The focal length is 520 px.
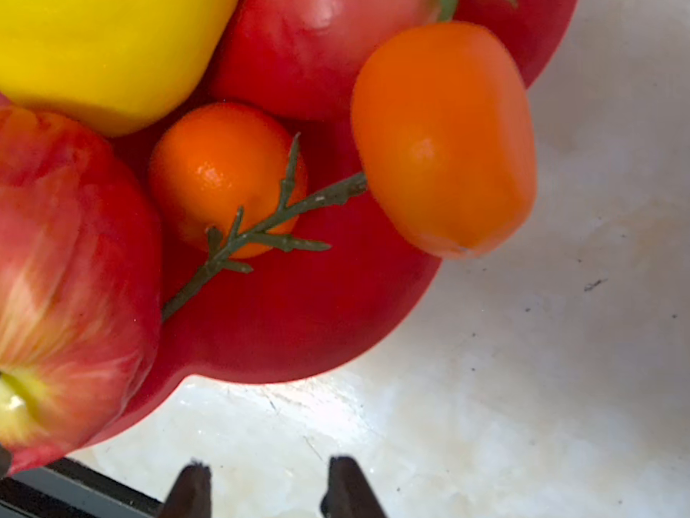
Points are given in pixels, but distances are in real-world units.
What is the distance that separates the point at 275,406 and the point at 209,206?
8.6 cm

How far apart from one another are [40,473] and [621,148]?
0.763 ft

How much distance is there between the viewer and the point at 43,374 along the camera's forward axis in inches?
3.56

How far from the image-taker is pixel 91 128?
0.123 m

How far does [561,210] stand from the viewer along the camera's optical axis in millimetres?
195

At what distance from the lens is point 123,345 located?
0.323 feet

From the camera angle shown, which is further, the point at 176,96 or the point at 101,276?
the point at 176,96

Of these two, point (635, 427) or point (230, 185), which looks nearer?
point (230, 185)

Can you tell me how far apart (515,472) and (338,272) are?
113 millimetres

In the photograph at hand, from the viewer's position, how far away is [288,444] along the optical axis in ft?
0.636

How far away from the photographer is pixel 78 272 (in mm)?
89

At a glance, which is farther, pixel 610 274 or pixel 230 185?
pixel 610 274

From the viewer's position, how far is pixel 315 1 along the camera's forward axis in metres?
0.111

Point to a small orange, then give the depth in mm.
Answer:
[221,170], 126 mm

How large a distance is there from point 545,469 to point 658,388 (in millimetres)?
50

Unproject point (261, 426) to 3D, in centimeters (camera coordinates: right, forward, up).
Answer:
(-3.2, 19.1, -5.5)

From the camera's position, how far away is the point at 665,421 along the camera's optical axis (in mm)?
217

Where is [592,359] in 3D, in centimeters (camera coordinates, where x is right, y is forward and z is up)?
(8.7, 20.8, -3.2)
